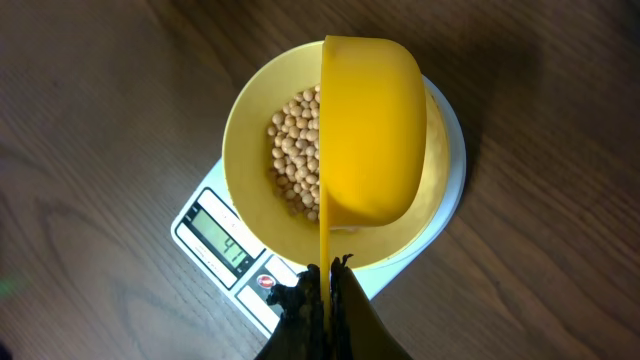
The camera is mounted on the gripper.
(1) How far is point (580, 274) from me, looking through this camera? Tell me briefly.
Solution: Somewhere near 8.6 inches.
(2) What's the camera depth reading for point (123, 241)? Tell me briefly.
Solution: 11.6 inches.
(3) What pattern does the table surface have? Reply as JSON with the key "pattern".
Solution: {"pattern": "wood grain"}
(4) Let me know how far beyond the yellow scoop at pixel (370, 120) point (271, 146) sits along the viewing direction. Tell me briefly.
Solution: Around 4.3 inches, I think.
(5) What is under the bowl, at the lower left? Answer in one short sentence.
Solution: It is a white digital scale with a small display.
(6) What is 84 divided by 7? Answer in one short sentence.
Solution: 84 divided by 7 is 12.
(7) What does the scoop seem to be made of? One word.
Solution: Plastic
(8) Is point (48, 264) out past 24 inches from the camera?
Solution: No
